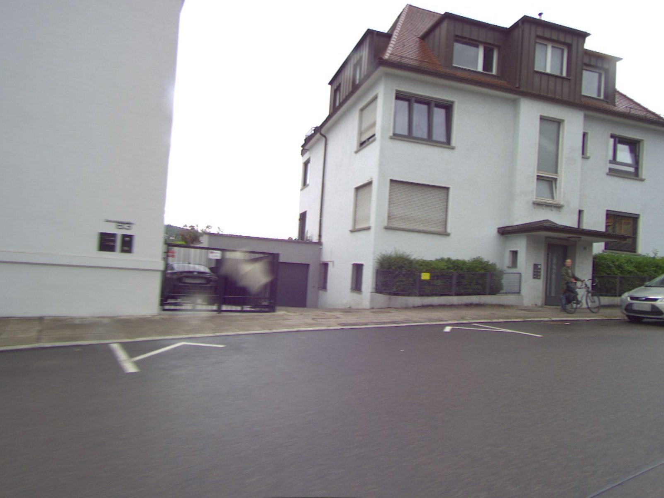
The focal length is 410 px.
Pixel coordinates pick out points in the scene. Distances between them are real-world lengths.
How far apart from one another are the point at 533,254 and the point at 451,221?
9.92 feet

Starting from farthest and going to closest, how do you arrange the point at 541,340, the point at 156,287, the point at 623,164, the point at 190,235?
the point at 190,235 > the point at 623,164 > the point at 156,287 > the point at 541,340

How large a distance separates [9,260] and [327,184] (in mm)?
13366

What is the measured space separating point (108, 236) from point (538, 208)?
1441 cm

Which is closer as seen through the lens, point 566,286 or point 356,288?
point 566,286

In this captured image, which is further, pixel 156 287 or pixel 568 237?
pixel 568 237

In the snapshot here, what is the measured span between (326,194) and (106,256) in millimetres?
11832

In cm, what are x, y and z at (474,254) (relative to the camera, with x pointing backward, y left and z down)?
(-1455, -496, 19)

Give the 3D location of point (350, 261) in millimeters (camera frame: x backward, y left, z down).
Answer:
(-15568, -672, 440)

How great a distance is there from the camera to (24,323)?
7051mm

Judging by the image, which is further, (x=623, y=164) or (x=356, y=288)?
(x=623, y=164)

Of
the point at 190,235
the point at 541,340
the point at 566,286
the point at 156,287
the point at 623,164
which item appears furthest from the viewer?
the point at 190,235

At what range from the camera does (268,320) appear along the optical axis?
881 centimetres

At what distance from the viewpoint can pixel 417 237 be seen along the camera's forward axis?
47.3 ft

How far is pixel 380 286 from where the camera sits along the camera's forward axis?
13991 mm

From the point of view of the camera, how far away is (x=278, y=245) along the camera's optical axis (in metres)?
19.1

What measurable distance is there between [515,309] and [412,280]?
3125mm

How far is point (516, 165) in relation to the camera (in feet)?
50.5

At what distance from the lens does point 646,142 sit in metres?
17.8

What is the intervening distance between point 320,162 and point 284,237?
14.2ft

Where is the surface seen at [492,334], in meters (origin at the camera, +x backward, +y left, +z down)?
(-8.30, -3.19, 1.64)

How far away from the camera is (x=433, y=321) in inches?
388

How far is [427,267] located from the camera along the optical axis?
44.6 feet
